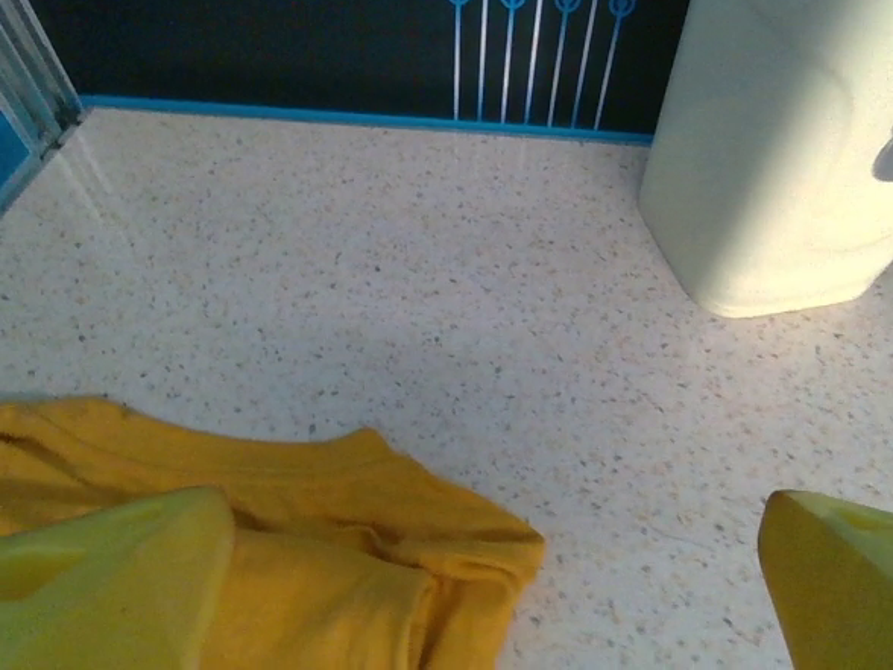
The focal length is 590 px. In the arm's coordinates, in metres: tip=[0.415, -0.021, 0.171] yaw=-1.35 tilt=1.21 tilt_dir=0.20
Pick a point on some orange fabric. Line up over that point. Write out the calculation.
Orange fabric: at (372, 564)
Where the gripper would land: below the picture
Gap right in the picture ≈ -0.036 m
Gap up in the picture ≈ 0.036 m
Picture right, in the arm's axes = (cos(yaw), sin(yaw)) = (cos(-1.35), sin(-1.35)) = (0.219, -0.976)
Picture up, in the arm's axes = (-sin(yaw), cos(yaw)) = (0.976, 0.219)
Move = gap right × picture right + gap up × picture up = -0.036 × (0.219, -0.976) + 0.036 × (0.976, 0.219) = (0.027, 0.043) m
Goal = tip + move = (0.415, -0.021) + (0.027, 0.043) = (0.442, 0.022) m
Distance to move = √(0.027² + 0.043²) = 0.051 m
Already lined up (within 0.02 m)? 0.051 ≥ 0.02, so no
